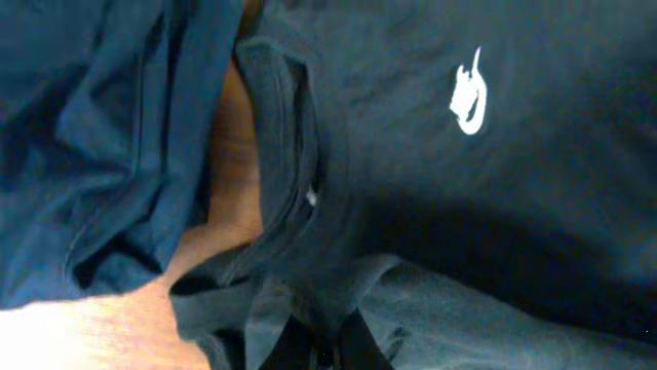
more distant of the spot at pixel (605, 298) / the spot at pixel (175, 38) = spot at pixel (605, 298)
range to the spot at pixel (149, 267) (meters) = 0.14
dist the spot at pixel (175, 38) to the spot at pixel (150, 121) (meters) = 0.04
